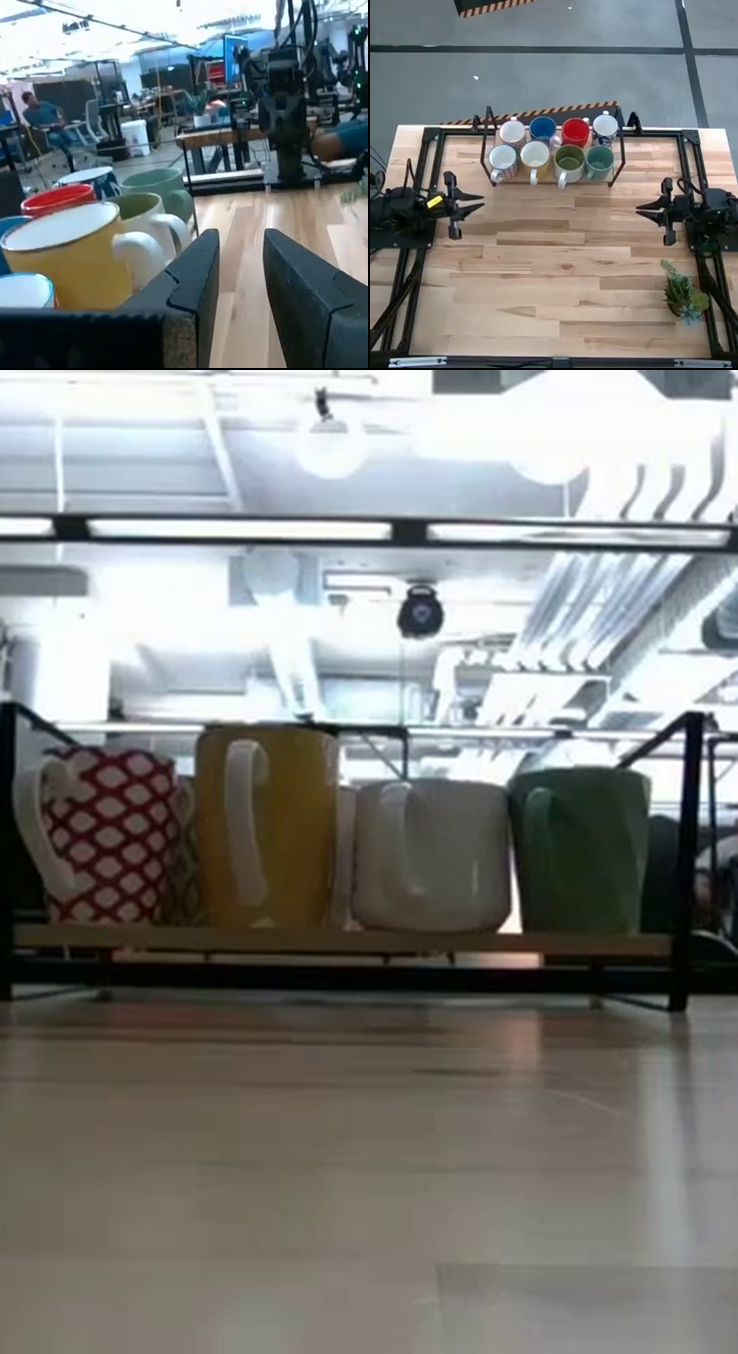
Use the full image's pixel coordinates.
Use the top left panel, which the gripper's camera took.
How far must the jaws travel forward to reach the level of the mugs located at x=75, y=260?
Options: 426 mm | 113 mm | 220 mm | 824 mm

113 mm

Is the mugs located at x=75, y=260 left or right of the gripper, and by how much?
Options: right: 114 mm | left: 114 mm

left: 114 mm

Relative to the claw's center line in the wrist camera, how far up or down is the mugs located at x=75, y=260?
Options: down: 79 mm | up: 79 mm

down: 79 mm

